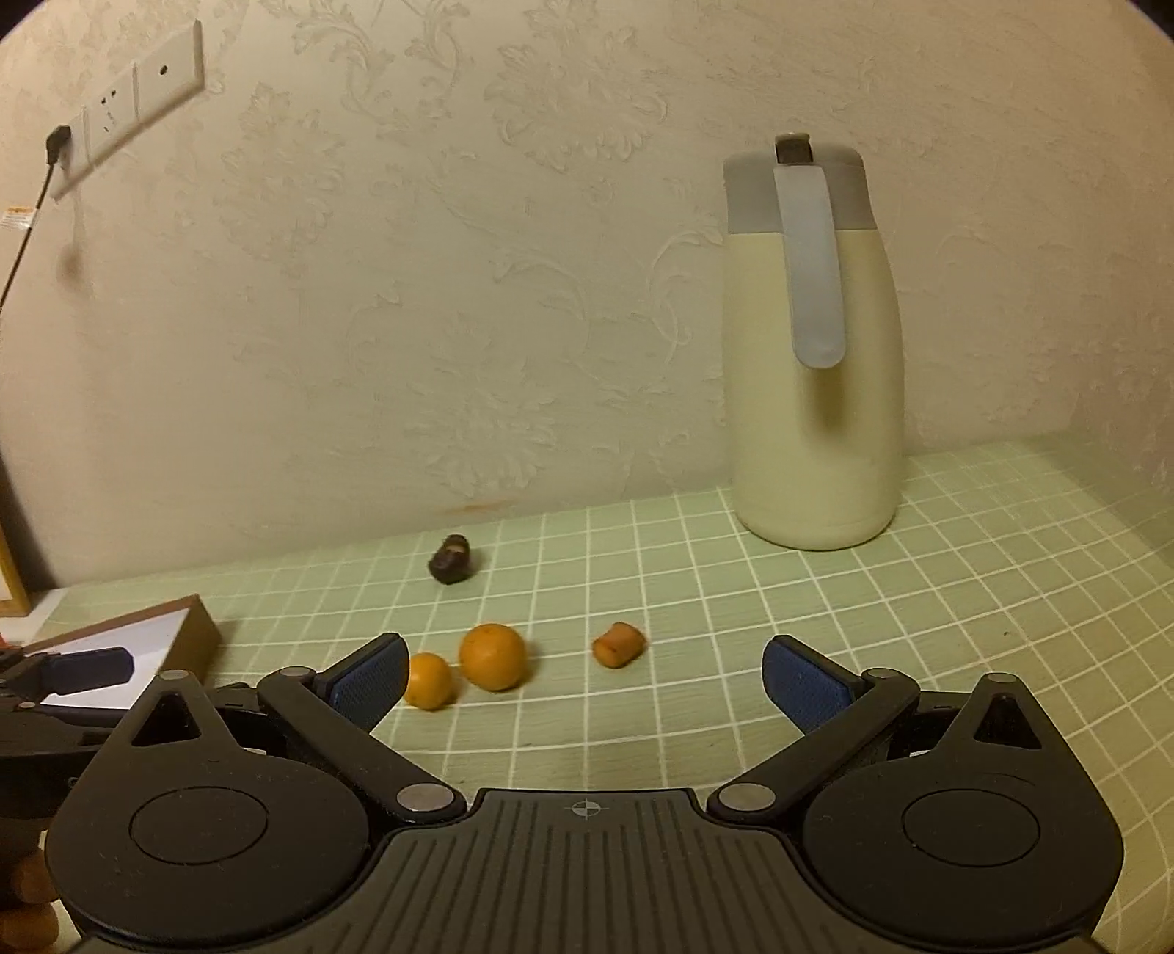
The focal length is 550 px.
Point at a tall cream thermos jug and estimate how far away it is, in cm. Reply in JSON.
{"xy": [811, 353], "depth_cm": 25.8}
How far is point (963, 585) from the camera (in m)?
0.300
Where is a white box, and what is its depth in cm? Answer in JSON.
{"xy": [158, 635], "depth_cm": 37.3}
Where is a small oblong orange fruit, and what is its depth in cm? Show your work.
Position in the image: (618, 644)
Endpoints: (598, 663), (639, 630)
Span in pixels = √((639 - 598)² + (663 - 630)²) = 53 px
Real span ≈ 3.0 cm
Depth = focal length · real span / span in pixels = 550 · 3.0 / 53 = 31.1 cm
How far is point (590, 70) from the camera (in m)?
0.328
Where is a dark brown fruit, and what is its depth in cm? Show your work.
Position in the image: (450, 558)
Endpoints: (445, 538), (454, 584)
Span in pixels = √((454 - 445)² + (584 - 538)²) = 47 px
Real span ≈ 3.6 cm
Depth = focal length · real span / span in pixels = 550 · 3.6 / 47 = 42.1 cm
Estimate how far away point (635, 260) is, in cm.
40.4
